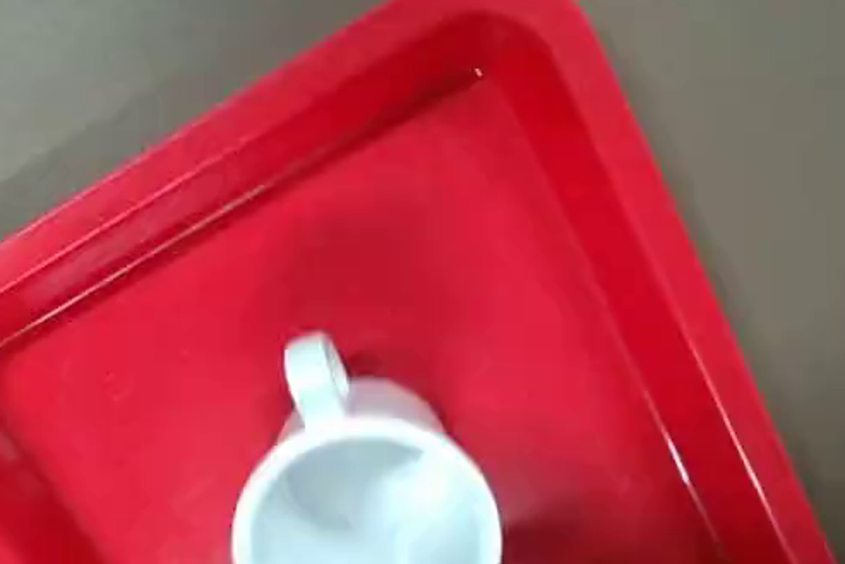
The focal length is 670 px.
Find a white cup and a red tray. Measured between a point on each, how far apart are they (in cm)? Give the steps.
White cup: pixel (369, 520), depth ≈ 22.8 cm
Red tray: pixel (437, 194), depth ≈ 23.2 cm
Offset in the image plane ≈ 11.6 cm
Depth offset = 23.2 - 22.8 = 0.4 cm
Total distance = √(offset in the image plane² + depth offset²) = √(11.6² + 0.4²) = 11.6 cm
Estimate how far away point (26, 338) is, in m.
0.246
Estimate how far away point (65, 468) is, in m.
0.258
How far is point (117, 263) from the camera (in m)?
0.234
